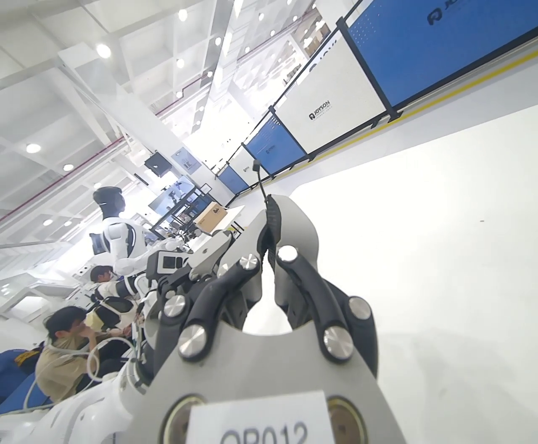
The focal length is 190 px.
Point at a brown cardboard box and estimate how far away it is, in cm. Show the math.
Pixel: (208, 219)
Edge pixels: (200, 228), (220, 206)
Size in pixels = sqrt((220 - 200)^2 + (228 - 206)^2) = 30 px
Actual size ≈ 27.3 cm
Depth = focal length * actual size / size in pixels = 190 * 27.3 / 30 = 172.9 cm
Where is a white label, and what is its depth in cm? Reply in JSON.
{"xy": [251, 415], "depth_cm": 4.8}
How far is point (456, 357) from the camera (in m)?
0.154
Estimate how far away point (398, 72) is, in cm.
170.9
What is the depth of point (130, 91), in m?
4.969
